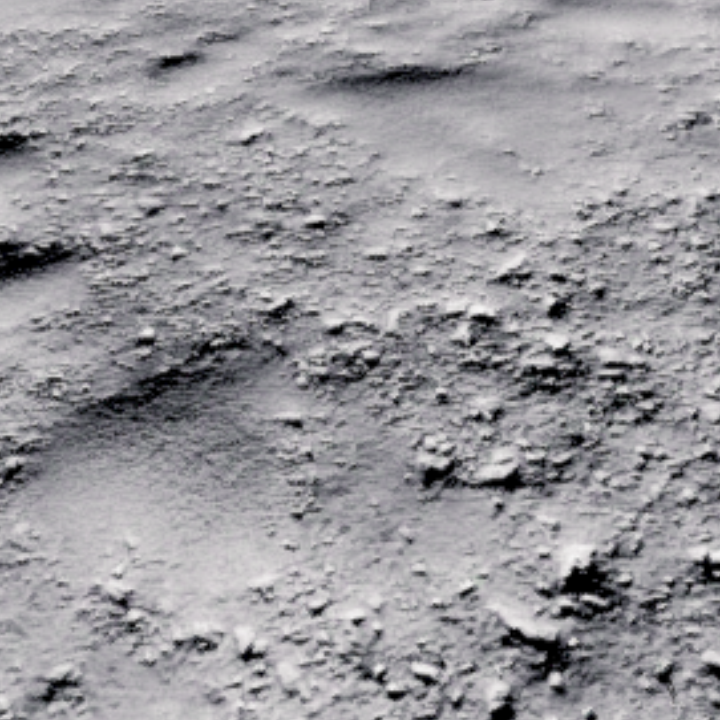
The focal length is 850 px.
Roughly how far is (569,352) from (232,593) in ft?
4.85

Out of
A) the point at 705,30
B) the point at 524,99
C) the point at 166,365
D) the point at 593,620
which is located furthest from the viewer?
the point at 705,30

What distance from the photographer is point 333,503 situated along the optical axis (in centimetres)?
275

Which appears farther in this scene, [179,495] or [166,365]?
[166,365]

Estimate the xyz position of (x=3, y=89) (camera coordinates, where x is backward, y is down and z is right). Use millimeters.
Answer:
(-4790, -1656, -2181)

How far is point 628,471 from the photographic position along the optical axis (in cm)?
284

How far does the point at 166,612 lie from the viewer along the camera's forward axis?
249cm

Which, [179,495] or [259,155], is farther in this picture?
[259,155]

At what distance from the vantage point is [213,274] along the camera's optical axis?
3.53 meters

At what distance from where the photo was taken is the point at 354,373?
10.3 ft

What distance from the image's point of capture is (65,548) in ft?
8.59

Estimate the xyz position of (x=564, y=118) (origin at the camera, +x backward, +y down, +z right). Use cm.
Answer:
(-434, -124, 101)

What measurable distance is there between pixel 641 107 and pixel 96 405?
10.1 ft

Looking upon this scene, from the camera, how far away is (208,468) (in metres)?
2.84

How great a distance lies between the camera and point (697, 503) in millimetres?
2764

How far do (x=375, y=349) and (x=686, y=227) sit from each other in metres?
1.47

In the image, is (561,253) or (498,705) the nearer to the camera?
(498,705)

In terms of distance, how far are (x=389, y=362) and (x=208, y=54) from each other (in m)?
2.86

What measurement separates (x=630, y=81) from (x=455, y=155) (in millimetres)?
1184

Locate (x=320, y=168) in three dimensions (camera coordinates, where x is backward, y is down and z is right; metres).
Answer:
(-4.07, -0.95, -0.21)

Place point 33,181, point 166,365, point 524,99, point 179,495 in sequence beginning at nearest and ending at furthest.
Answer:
1. point 179,495
2. point 166,365
3. point 33,181
4. point 524,99

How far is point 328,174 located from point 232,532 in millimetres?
1987

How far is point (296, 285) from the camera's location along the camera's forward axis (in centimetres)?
347
